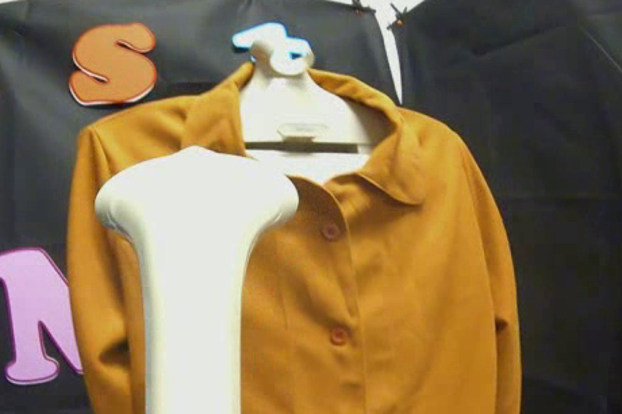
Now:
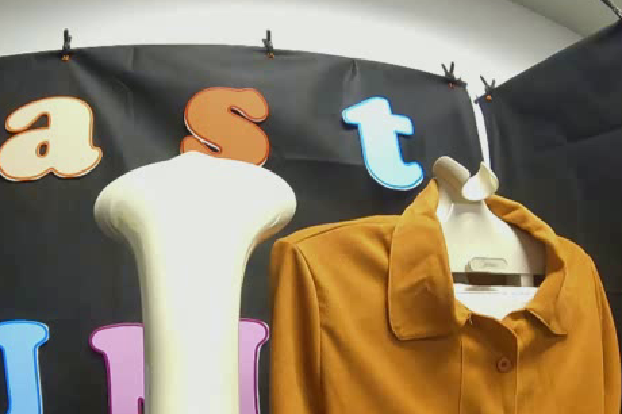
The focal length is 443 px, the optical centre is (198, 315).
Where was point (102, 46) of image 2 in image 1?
[0, 3]
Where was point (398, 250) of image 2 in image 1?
[193, 121]
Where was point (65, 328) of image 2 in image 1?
out of view
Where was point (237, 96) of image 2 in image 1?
[123, 31]
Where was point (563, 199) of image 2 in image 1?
[473, 110]
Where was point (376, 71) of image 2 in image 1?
[273, 0]
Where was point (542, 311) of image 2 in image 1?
[375, 175]
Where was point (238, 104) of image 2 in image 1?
[124, 38]
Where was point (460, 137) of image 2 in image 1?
[366, 58]
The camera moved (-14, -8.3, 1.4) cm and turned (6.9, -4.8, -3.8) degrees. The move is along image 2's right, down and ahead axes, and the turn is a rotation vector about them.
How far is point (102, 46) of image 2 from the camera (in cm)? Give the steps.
Same point in image 1: (0, 3)
Lens distortion: too large to triangulate
Depth by eye ≈ 88.0 cm
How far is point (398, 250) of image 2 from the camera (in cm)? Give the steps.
Same point in image 1: (193, 121)
Lens distortion: too large to triangulate
Depth by eye ≈ 36.1 cm
